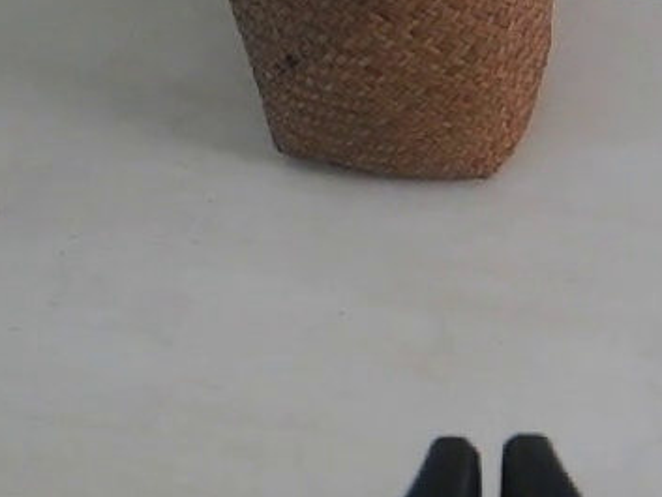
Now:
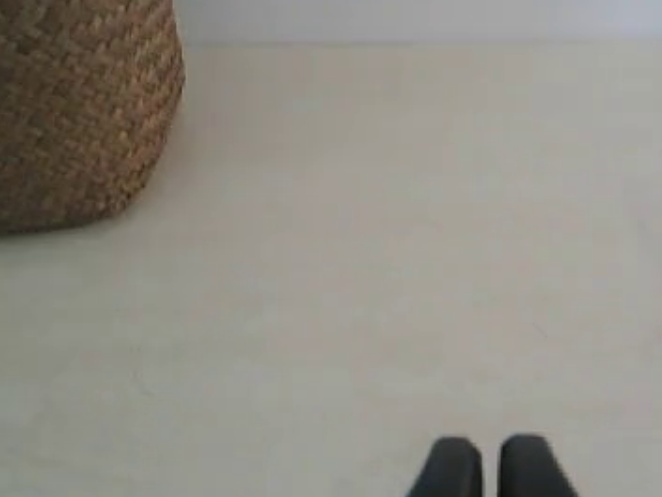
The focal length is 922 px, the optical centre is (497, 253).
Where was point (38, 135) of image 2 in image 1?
[448, 127]
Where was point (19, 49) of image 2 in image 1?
[447, 73]
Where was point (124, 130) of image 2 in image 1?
[505, 121]
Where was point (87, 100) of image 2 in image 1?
[484, 103]
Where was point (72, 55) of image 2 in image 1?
[480, 75]
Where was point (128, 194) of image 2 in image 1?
[499, 163]
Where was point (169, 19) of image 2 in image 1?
[549, 23]
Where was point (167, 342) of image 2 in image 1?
[521, 304]
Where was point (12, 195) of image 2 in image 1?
[424, 162]
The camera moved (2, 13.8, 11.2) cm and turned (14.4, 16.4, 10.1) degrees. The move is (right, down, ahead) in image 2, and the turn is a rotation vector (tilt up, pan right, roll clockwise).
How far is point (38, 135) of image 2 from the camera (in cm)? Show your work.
In image 1: (448, 127)
Lens distortion: small
Without the rotation = (448, 127) rotated by (-14.4, -16.4, -10.1) degrees = (170, 396)
Parallax in y = 396 - 135 = 261 px
Pixels from centre = 396 - 253 = 143 px
Depth = (focal length * move down - pixels from centre * move ahead) / parallax = (922 * 13.8 - 143 * 11.2) / 261 = (12723.6 - 1601.6) / 261 = 11122 / 261 = 42.6 cm
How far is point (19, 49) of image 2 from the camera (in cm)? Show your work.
In image 1: (447, 73)
Lens distortion: small
Without the rotation = (447, 73) rotated by (-14.4, -16.4, -10.1) degrees = (161, 340)
Parallax in y = 340 - 49 = 291 px
Pixels from centre = 340 - 253 = 87 px
Depth = (focal length * move down - pixels from centre * move ahead) / parallax = (922 * 13.8 - 87 * 11.2) / 291 = (12723.6 - 974.4) / 291 = 11749.2 / 291 = 40.4 cm
